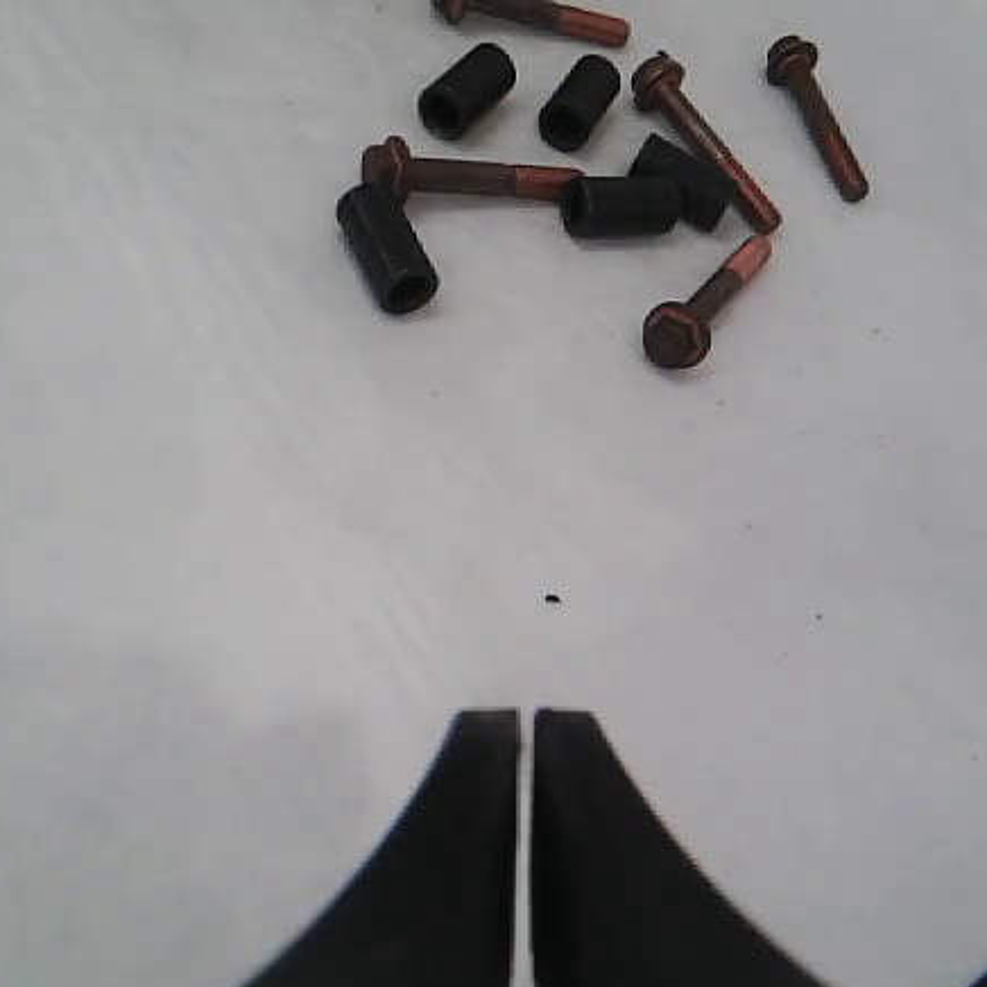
- is the matte black cylindrical sleeve near (x=388, y=250) thinner than 4 centimetres across
Reply YES or NO.
- YES.
- Report the longest visible dimension of the matte black cylindrical sleeve near (x=388, y=250). (Unit: centimeters) Roughly is fine. Spell it out.
- Four centimetres.
- Estimate the distance between the camera and the rusty bolt near (x=659, y=78). (Unit: centimeters) Roughly is fine. Spell it out.
- Thirty-nine centimetres.
